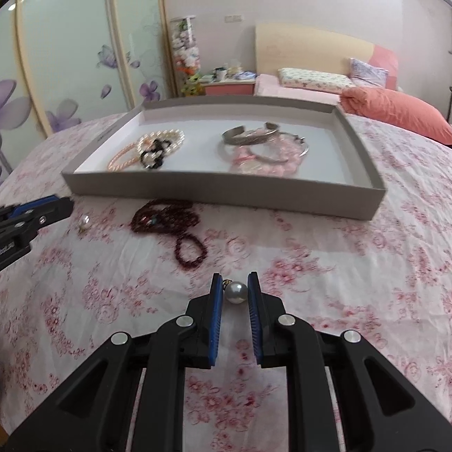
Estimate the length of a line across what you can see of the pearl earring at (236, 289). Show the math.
Actual size ≈ 1.3 cm
Endpoints: (236, 281), (236, 304)
Size in the image = 304 - 281 = 23 px
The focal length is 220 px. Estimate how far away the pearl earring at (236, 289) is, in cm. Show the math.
Depth = focal length · actual size / size in the image = 220 · 1.3 / 23 = 12.4 cm
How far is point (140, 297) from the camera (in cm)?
12.8
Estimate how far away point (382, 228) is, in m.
0.153
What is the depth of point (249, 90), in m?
1.614
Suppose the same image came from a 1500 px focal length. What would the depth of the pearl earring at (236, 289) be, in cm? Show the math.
Depth = focal length · actual size / size in the image = 1500 · 1.3 / 23 = 84.8 cm
